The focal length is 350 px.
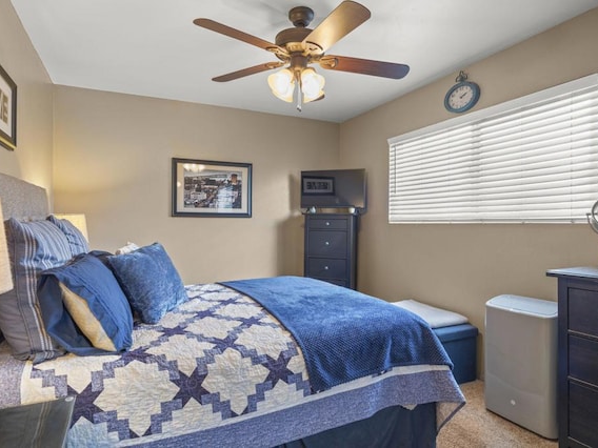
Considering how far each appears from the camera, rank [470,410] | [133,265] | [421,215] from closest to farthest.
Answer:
[133,265]
[470,410]
[421,215]

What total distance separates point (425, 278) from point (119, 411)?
2.78 m

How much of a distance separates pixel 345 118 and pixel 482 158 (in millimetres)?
1950

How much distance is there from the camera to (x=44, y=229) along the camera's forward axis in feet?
4.89

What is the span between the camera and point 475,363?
281 cm

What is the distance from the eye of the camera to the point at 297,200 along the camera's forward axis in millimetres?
4295

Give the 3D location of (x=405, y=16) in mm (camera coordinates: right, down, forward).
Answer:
(649, -1270, 2157)

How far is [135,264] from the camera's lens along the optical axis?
1697mm

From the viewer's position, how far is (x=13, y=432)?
2.76 ft

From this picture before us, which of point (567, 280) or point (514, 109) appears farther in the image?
point (514, 109)

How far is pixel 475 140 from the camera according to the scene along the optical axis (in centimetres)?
283

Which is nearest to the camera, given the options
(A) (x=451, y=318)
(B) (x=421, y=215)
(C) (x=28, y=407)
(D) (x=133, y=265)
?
(C) (x=28, y=407)

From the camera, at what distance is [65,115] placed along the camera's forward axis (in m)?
3.18

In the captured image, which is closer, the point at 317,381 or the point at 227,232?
the point at 317,381

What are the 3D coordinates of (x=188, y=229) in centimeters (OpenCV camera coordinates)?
(-118, 6, 370)

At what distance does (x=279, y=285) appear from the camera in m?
2.44

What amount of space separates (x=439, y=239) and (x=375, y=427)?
1.91 m

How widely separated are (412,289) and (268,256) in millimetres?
1630

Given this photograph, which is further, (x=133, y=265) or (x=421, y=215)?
(x=421, y=215)

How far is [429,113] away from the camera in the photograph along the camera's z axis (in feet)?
10.6

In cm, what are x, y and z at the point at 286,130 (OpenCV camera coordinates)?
(-15, -113, 423)

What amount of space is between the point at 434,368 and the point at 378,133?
9.02 ft

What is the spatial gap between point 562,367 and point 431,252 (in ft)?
4.75
